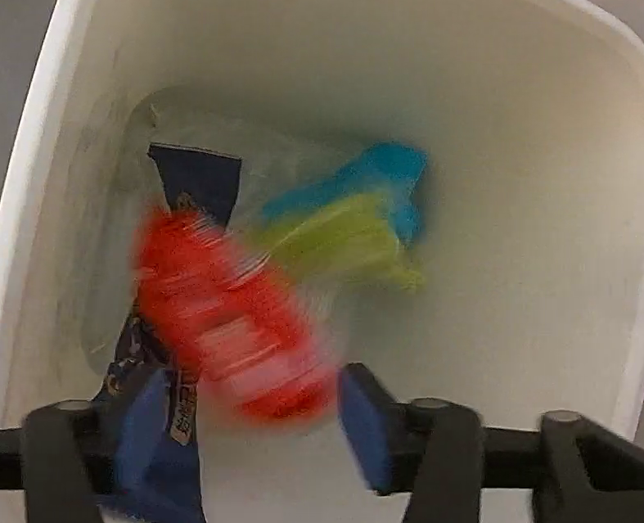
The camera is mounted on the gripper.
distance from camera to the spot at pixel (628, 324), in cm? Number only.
18.6

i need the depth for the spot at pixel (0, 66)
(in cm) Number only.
50.3

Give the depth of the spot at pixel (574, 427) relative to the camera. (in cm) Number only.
8.9

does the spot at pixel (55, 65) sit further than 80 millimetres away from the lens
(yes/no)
Yes

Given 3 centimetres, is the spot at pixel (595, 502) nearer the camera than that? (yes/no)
No

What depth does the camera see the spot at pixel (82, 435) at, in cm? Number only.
8.8

